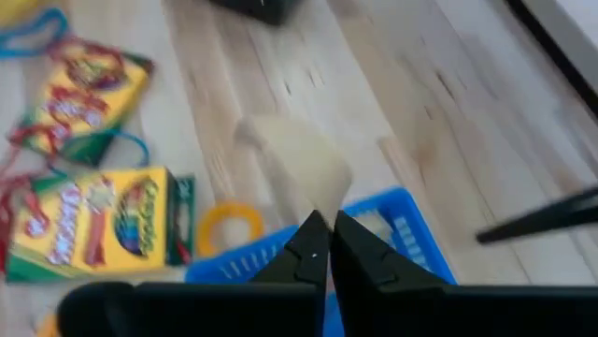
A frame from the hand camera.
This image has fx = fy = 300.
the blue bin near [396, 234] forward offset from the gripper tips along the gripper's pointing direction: 99 mm
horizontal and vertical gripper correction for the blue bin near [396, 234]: right: 62 mm, then down: 68 mm
